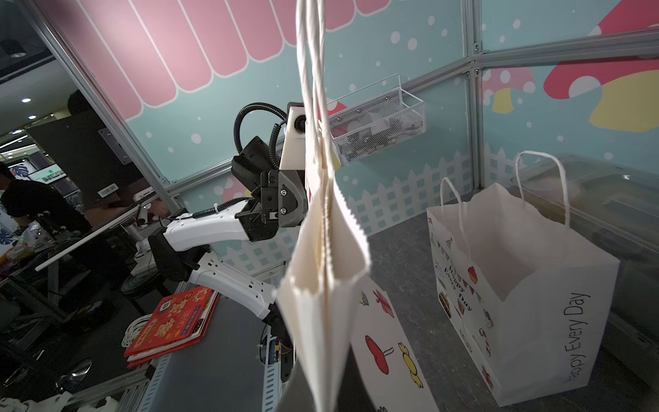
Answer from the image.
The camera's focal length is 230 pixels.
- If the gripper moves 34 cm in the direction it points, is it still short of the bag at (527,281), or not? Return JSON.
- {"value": false}
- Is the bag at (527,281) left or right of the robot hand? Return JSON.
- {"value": "right"}
